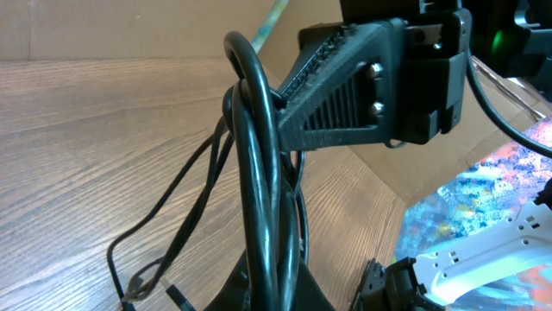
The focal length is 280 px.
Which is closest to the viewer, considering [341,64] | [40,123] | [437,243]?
[341,64]

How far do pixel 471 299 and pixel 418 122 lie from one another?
118.4cm

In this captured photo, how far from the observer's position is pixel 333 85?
133 millimetres

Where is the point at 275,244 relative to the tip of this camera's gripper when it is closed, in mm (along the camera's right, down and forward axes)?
(1, -10, -22)

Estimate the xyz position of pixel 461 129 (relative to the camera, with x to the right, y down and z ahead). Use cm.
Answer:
(56.5, -8.2, 84.9)

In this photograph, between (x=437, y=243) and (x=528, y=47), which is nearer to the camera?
(x=528, y=47)

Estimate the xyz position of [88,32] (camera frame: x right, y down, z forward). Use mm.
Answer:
(-382, -250, 562)

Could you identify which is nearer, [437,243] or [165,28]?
[165,28]

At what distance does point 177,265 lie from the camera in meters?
0.42

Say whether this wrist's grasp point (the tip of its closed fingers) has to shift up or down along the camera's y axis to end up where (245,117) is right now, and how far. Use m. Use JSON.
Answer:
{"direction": "up", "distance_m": 0.046}

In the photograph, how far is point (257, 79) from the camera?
8.9 cm

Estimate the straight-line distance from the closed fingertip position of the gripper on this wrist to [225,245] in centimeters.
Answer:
42.0

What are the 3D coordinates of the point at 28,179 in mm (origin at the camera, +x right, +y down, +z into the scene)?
(-346, 32, 385)

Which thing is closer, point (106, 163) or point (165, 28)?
point (106, 163)

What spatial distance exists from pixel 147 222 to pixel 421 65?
1.412 feet

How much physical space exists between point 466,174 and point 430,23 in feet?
3.04

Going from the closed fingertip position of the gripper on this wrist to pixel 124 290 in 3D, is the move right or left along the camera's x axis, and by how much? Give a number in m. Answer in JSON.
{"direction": "left", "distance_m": 0.198}

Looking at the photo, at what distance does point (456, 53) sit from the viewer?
0.14 metres

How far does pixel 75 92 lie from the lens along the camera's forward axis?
525 mm

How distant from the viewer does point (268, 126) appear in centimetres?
8.7

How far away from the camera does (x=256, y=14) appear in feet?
3.08

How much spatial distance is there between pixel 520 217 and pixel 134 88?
719mm

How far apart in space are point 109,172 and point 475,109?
0.94 metres

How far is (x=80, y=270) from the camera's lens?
13.78 inches

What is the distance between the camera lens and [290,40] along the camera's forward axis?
40.91 inches

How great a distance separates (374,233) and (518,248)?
17.16 inches

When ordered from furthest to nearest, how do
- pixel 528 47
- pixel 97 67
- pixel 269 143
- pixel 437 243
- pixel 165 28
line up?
1. pixel 437 243
2. pixel 165 28
3. pixel 97 67
4. pixel 528 47
5. pixel 269 143
